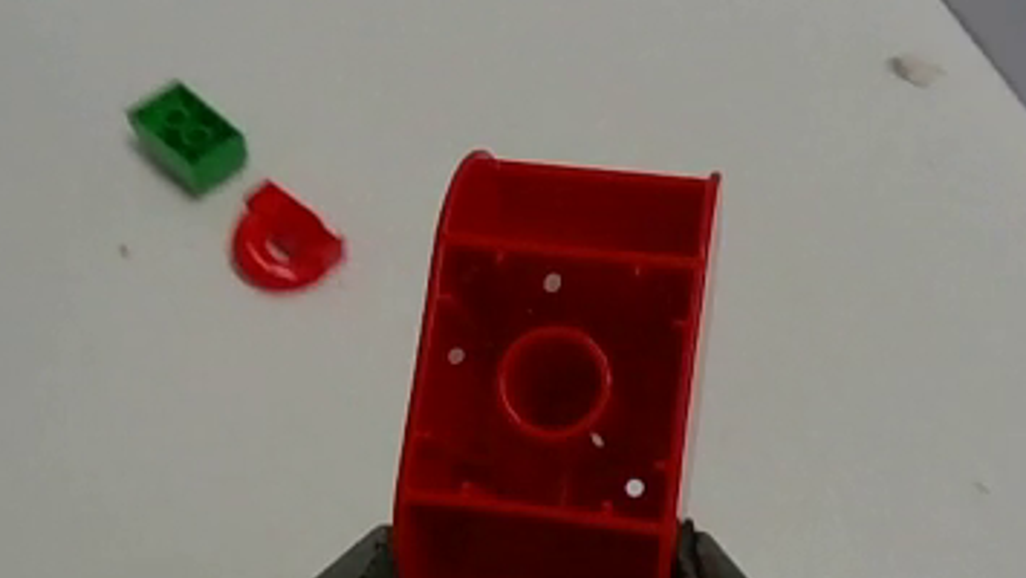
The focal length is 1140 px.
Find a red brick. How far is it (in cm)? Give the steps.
Location: (547, 400)
Opposite edges: (413, 391), (686, 424)
Size in pixels = √((686 − 413)² + (424 − 391)²) = 275 px
Real size ≈ 3.2 cm
Distance = focal length × real size ÷ size in pixels = 1140 × 3.2 ÷ 275 = 13.3 cm
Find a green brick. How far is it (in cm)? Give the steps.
Location: (186, 134)
Opposite edges: (147, 99), (229, 181)
Size in pixels = √((229 − 147)² + (181 − 99)²) = 116 px
Real size ≈ 5.4 cm
Distance = focal length × real size ÷ size in pixels = 1140 × 5.4 ÷ 116 = 53.1 cm
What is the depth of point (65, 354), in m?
0.49
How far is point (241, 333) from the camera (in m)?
0.51
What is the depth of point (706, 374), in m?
0.53
